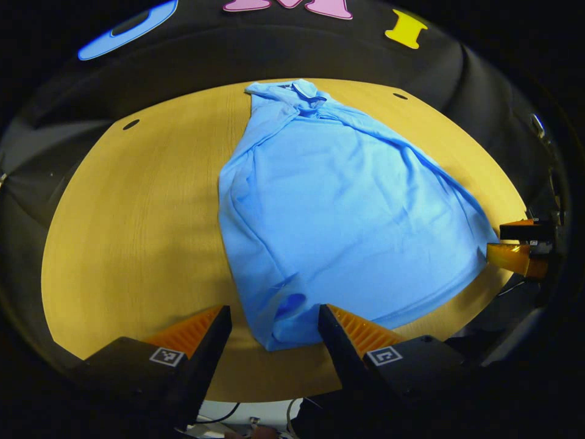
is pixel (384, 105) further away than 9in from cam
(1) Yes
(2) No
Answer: (1) Yes
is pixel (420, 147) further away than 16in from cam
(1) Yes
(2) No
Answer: (2) No
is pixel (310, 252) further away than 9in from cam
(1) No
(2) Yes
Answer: (1) No
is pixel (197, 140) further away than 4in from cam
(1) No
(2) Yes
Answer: (2) Yes
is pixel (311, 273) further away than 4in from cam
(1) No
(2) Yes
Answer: (2) Yes
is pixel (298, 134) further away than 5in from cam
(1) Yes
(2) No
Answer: (1) Yes
